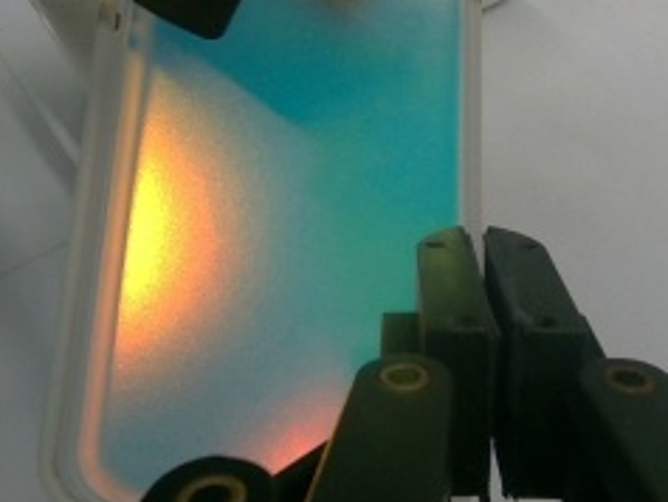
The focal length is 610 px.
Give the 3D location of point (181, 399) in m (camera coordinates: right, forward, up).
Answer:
(-0.033, 0.140, -0.033)

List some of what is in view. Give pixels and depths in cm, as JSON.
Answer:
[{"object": "case", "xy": [288, 167], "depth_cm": 16.1}]

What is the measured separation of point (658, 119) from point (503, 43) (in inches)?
4.03

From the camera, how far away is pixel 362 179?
0.520 ft

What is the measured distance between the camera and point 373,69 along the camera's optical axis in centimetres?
16.7

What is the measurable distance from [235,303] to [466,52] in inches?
3.58

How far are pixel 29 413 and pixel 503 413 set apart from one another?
8.61 inches

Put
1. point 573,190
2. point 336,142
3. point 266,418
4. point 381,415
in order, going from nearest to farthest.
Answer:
1. point 381,415
2. point 266,418
3. point 336,142
4. point 573,190

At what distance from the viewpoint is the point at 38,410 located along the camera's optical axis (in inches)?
9.73

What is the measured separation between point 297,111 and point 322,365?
0.069 meters

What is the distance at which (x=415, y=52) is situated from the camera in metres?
0.167

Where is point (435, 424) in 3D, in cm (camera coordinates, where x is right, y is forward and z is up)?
(1.1, 6.4, -1.8)

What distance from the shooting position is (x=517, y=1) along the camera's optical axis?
0.383m

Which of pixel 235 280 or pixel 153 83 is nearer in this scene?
pixel 235 280

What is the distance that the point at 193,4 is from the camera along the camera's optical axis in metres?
0.153

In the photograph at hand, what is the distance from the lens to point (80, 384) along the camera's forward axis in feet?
0.466

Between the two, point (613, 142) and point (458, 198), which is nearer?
point (458, 198)

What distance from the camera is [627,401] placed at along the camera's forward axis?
2.53 inches
